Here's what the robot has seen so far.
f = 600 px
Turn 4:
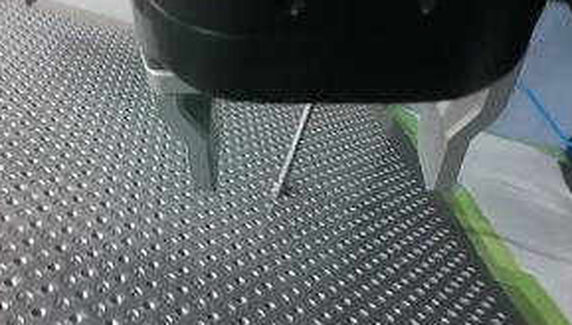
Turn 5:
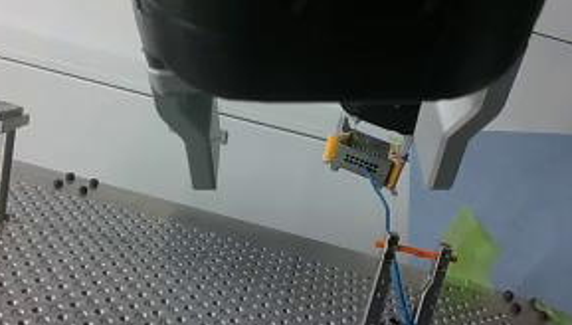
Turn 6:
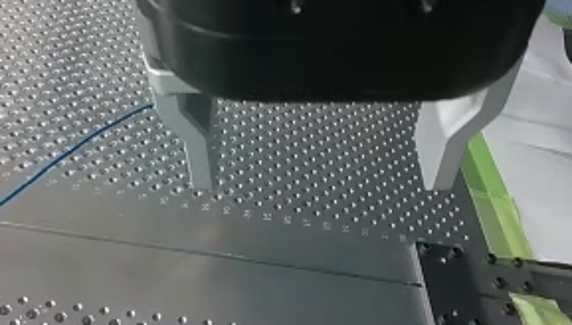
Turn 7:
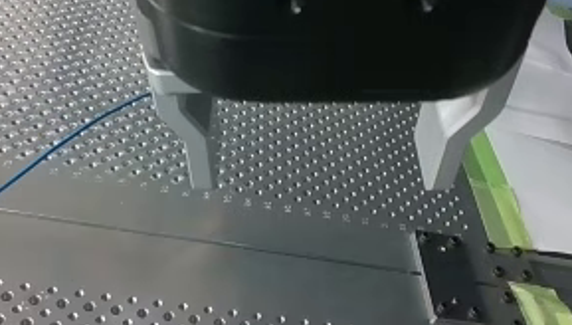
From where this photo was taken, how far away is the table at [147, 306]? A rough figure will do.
19 inches

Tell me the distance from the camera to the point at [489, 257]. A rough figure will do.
24 inches

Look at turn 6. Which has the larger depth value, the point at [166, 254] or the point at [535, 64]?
The point at [535, 64]

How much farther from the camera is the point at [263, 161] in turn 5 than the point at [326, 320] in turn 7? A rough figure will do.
26 inches

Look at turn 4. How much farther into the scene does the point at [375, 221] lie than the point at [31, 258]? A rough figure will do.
8 inches

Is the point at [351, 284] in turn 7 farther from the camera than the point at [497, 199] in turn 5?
No

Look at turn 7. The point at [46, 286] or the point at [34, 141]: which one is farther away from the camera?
The point at [34, 141]

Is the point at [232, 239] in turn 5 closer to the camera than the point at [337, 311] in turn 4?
No

